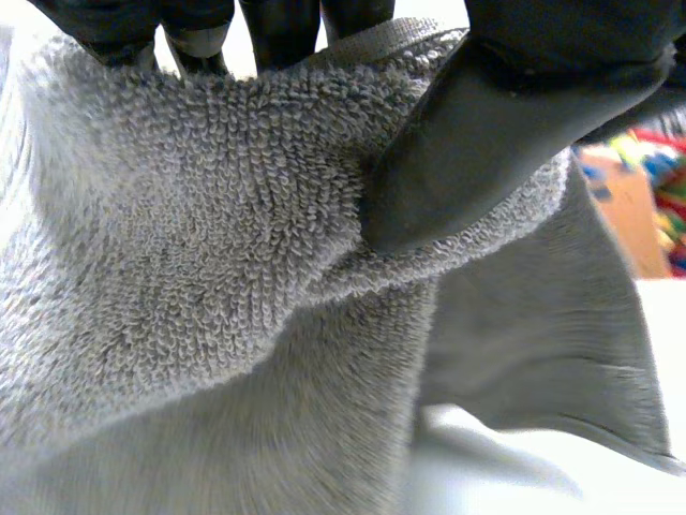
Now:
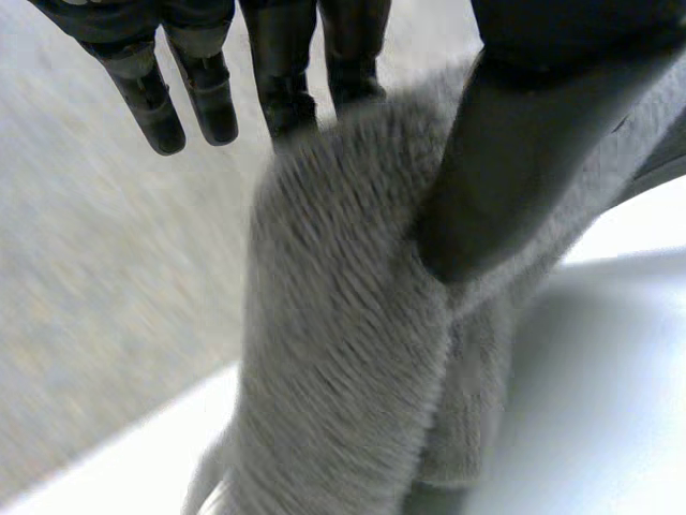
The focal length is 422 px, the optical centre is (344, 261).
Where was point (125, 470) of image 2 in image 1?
out of view
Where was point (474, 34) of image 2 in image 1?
hidden
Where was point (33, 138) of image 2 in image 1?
out of view
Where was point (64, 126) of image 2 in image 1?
out of view
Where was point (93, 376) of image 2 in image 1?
out of view
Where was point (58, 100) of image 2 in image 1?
out of view
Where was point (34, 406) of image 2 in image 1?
out of view
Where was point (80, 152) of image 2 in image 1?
out of view
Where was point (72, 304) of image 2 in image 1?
out of view
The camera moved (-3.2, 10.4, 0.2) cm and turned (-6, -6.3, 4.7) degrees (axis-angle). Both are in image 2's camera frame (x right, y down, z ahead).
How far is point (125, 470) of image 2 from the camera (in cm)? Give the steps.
Same point in image 1: out of view, so can't triangulate
Estimated depth ≈ 45.4 cm
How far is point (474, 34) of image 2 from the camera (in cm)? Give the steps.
Same point in image 1: hidden, so can't triangulate
Estimated depth ≈ 97.4 cm
